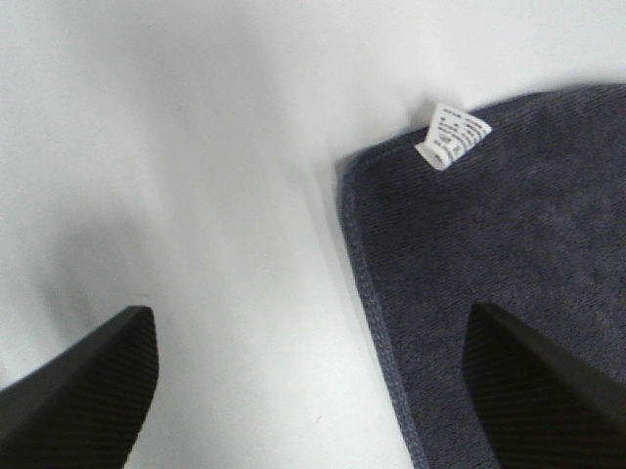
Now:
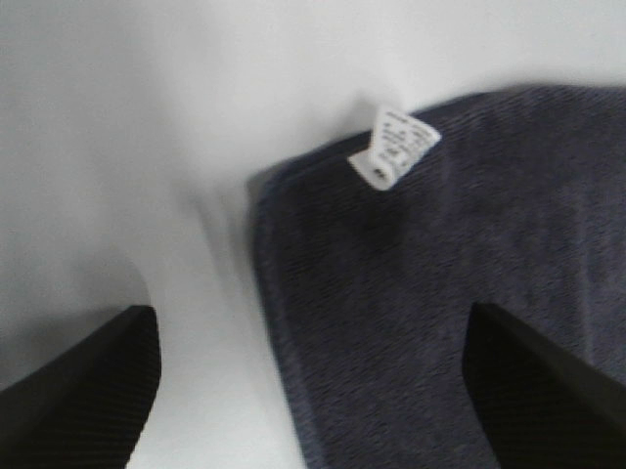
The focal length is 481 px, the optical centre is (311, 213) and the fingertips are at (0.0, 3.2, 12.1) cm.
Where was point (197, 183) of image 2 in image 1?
[298, 163]
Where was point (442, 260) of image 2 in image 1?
[505, 235]
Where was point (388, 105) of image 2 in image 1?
[446, 103]
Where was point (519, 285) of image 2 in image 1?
[584, 263]
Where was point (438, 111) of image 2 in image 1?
[495, 108]
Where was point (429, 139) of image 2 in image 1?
[480, 130]
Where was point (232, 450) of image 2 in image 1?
[329, 364]
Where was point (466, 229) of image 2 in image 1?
[526, 209]
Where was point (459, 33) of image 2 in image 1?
[515, 43]
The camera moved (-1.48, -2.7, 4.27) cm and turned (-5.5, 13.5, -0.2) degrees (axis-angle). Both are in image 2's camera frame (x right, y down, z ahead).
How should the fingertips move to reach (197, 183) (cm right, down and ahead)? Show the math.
In image 1: (298, 163)
Lens distortion: small
Without the rotation = (298, 163) rotated by (5.5, -13.5, 0.2) degrees = (181, 113)
Shift in y = 113 - 183 = -70 px
Pixels from centre = 113 - 213 = -100 px
Depth = (focal length * move down - pixels from centre * move ahead) / shift = (481 * (-2.7) - (-100) * 4.27) / (-70) = (-1298.7 - (-427)) / (-70) = -871.7 / (-70) = 12.5 cm
Right of the camera = (x - centre x) * depth / focal length = (197 - 311) * 12.5 / 481 = -3.0 cm
Down from the camera = (y - centre y) * depth / focal length = (183 - 213) * 12.5 / 481 = -0.8 cm
Offset = (right, down, depth) - fingertips = (-3.0, -0.8, 12.5) - (0.0, 3.2, 12.1) = (-3.0, -4.0, 0.4) cm
Between the fingers? no
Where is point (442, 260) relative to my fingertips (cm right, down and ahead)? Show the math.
In image 1: (505, 235)
Lens distortion: small
Without the rotation = (505, 235) rotated by (5.5, -13.5, 0.2) degrees = (383, 189)
Shift in y = 189 - 260 = -71 px
Pixels from centre = 189 - 213 = -24 px
Depth = (focal length * move down - pixels from centre * move ahead) / shift = (481 * (-2.7) - (-24) * 4.27) / (-71) = (-1298.7 - (-102.48)) / (-71) = -1196.22 / (-71) = 16.8 cm
Right of the camera = (x - centre x) * depth / focal length = (442 - 311) * 16.8 / 481 = 4.6 cm
Down from the camera = (y - centre y) * depth / focal length = (260 - 213) * 16.8 / 481 = 1.6 cm
Offset = (right, down, depth) - fingertips = (4.6, 1.6, 16.8) - (0.0, 3.2, 12.1) = (4.6, -1.6, 4.7) cm
Between the fingers? no
